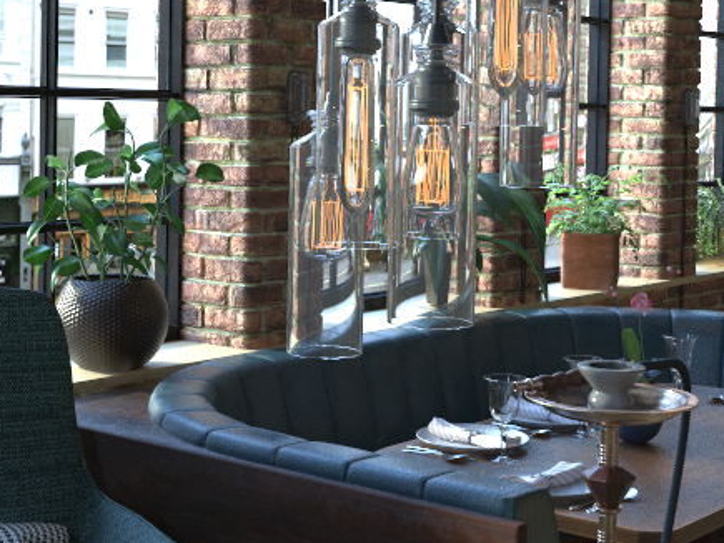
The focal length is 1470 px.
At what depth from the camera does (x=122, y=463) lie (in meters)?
3.02

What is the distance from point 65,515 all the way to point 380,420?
1.31 m

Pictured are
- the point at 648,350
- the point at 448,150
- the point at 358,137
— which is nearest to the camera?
the point at 448,150

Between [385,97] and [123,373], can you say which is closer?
[385,97]

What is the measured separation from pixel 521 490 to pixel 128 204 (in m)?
1.50

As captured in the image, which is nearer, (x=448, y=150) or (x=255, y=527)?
(x=448, y=150)

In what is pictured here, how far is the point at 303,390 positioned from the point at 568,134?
2422mm

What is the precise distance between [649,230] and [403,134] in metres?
4.71

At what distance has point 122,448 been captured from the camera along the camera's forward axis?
119 inches

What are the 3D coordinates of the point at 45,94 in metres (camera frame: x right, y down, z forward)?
(-0.79, -0.44, 3.63)

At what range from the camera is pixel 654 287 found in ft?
18.8

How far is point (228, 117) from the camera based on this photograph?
391cm

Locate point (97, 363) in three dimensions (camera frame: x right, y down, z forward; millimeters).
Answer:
(-638, 222, 3536)

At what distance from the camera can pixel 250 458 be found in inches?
111

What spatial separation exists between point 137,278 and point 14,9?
0.74 metres

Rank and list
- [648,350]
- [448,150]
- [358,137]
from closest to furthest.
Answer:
1. [448,150]
2. [358,137]
3. [648,350]

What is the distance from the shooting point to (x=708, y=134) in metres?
6.78

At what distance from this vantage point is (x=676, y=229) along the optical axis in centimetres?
592

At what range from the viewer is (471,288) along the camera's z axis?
4.29 ft

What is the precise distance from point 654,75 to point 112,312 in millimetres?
3019

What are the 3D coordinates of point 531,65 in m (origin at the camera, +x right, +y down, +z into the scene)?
(0.16, -0.19, 1.37)

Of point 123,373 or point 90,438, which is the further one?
point 123,373

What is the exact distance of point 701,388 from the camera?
4.41 meters
